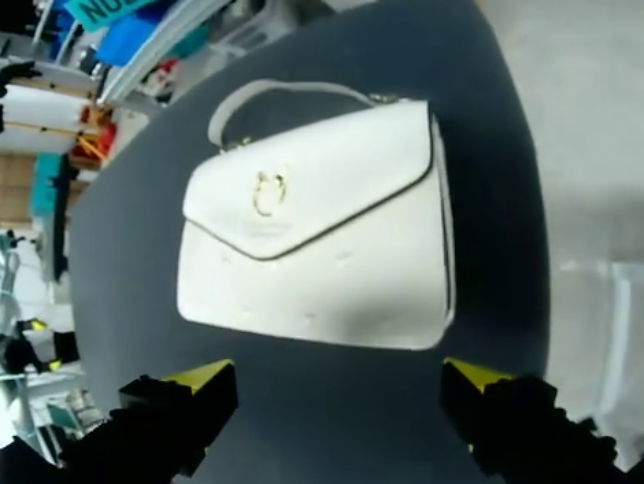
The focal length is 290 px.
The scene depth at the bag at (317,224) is 153mm.
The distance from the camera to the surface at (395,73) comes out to 198mm.
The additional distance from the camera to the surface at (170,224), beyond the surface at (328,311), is 185mm.
